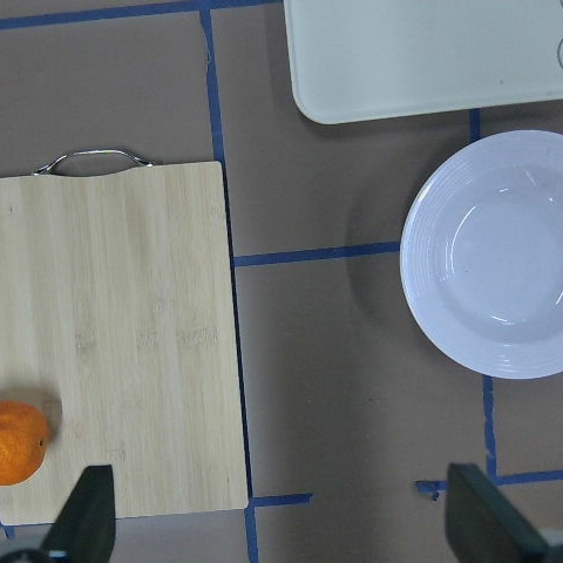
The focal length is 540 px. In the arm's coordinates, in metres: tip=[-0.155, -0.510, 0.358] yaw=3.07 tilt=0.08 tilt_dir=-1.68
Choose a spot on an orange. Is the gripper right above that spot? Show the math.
Orange: pixel (1, 441)
Spot straight below the gripper: (248, 330)
Error right in the picture ~ -0.210 m
Error up in the picture ~ -0.081 m
Picture right, in the arm's axes = (cos(yaw), sin(yaw)) = (cos(3.07), sin(3.07)) = (-0.997, 0.072)
Picture up, in the arm's axes = (-sin(yaw), cos(yaw)) = (-0.072, -0.997)
Move = error right * picture right + error up * picture up = -0.210 * (-0.997, 0.072) + (-0.081) * (-0.072, -0.997) = (0.215, 0.066) m
New position = tip + move = (-0.155, -0.510) + (0.215, 0.066) = (0.060, -0.444) m
Distance to move = sqrt(0.215**2 + 0.066**2) = 0.225 m
Lined up (within 0.02 m)? 0.225 >= 0.02, so no
